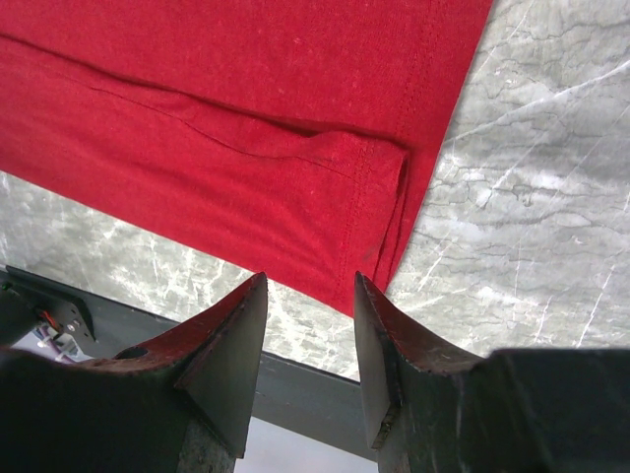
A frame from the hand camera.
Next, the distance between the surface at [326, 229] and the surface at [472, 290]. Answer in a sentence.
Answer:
The surface at [326, 229] and the surface at [472, 290] sit about 9.7 cm from each other.
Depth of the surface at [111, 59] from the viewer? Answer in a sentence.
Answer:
The camera depth at the surface at [111, 59] is 23.7 cm.
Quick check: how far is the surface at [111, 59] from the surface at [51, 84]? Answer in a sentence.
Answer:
The 3D distance between the surface at [111, 59] and the surface at [51, 84] comes to 6.4 cm.
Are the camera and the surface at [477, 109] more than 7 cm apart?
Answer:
Yes.
